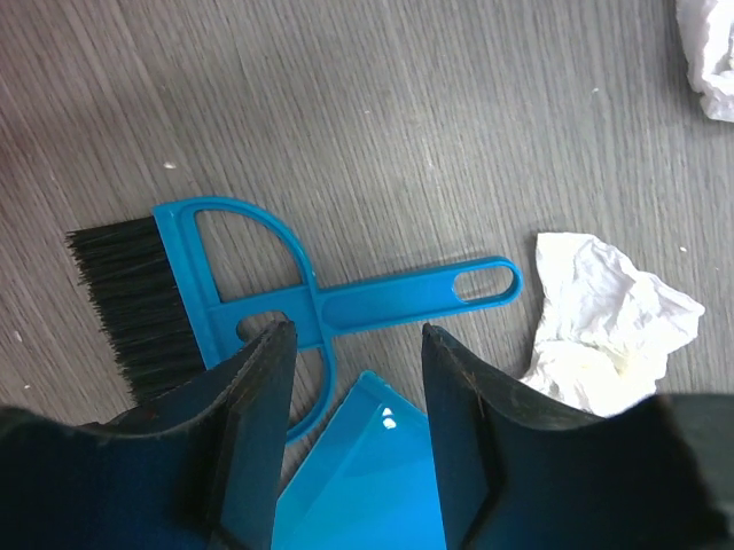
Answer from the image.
- What distance is there between the spot at pixel [453, 531] and the blue brush located at [344, 300] in millimeters?
- 94mm
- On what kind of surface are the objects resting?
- A grey-brown wood-grain surface
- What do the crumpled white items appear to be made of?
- They appear to be made of thin tissue paper.
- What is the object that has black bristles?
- A small hand brush
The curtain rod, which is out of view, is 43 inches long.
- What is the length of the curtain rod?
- The curtain rod is 43 inches long.
- Estimate how far from the lens the spot at pixel [174, 148] is. Measure in millimeters.
- 158mm
